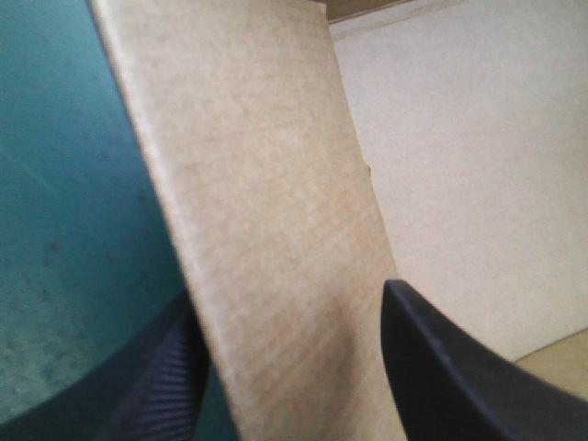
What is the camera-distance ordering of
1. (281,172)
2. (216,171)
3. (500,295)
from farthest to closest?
(500,295), (281,172), (216,171)

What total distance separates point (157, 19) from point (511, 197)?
18.8 centimetres

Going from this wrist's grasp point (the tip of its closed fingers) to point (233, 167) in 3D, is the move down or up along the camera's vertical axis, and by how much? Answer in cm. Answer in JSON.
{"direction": "up", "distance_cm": 3.8}

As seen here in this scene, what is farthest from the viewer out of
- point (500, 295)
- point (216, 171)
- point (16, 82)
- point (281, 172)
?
point (500, 295)

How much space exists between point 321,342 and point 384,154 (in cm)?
11.0

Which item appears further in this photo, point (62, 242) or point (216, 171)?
point (62, 242)

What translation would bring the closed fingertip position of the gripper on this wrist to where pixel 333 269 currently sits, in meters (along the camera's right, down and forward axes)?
(0.011, -0.010, 0.015)

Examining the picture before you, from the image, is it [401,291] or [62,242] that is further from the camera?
[62,242]

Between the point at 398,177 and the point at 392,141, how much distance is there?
0.055 feet

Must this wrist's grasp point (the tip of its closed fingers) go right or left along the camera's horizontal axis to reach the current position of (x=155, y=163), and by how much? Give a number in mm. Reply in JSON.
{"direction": "left", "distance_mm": 25}

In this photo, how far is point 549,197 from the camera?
0.723ft

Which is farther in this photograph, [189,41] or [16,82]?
[16,82]

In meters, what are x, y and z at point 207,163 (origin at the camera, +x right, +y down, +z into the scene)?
(-0.017, -0.007, 0.090)

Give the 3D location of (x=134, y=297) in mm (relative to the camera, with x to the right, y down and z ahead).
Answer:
(-64, 41, 188)

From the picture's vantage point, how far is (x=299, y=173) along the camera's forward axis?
128 mm

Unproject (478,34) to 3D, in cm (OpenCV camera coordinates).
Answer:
(8.6, -7.5, 21.1)

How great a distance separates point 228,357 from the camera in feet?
0.279

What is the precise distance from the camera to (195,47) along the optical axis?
0.308 feet

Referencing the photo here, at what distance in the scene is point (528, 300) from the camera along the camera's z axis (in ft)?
0.724

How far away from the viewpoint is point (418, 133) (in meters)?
0.208

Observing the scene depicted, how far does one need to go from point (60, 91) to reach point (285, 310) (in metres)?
0.134

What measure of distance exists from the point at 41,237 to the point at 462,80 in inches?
7.58

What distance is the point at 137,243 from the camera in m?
0.187

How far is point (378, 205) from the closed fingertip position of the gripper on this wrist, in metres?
0.097

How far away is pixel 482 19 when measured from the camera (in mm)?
211

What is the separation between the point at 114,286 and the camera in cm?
18.6

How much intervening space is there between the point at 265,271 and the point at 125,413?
0.043m
